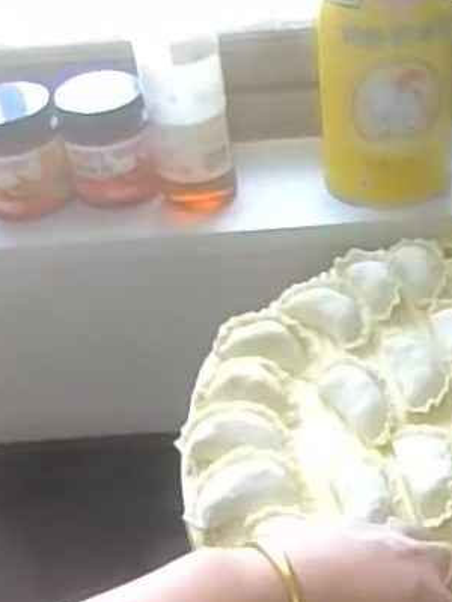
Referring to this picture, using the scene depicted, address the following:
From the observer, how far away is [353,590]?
1.099 ft

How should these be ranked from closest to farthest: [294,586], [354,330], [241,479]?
[294,586] < [241,479] < [354,330]

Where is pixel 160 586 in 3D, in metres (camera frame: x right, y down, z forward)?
(-0.022, 0.097, 0.308)

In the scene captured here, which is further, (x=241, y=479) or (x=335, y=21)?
(x=335, y=21)

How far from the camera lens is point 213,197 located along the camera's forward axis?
28.55 inches

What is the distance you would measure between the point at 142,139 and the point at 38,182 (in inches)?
3.38

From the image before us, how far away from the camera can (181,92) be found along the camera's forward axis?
0.671 meters

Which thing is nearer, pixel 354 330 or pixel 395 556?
pixel 395 556

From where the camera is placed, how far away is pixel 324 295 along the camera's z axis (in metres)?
0.596

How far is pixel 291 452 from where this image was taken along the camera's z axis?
516 millimetres

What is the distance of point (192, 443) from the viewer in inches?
20.51

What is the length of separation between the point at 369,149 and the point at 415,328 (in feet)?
0.452

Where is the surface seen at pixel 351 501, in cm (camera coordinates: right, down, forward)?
(6.7, 10.7, 47.9)

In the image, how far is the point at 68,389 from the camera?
3.648 ft

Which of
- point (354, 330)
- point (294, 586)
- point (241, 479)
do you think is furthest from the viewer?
point (354, 330)

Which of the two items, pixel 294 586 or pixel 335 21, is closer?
pixel 294 586

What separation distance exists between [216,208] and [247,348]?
178 millimetres

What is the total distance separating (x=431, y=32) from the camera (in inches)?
24.00

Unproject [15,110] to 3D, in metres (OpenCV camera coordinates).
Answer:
(-0.153, -0.139, 0.707)

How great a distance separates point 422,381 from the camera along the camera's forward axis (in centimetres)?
53.2

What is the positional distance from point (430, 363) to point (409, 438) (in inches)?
2.16

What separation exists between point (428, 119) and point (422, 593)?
38.7cm
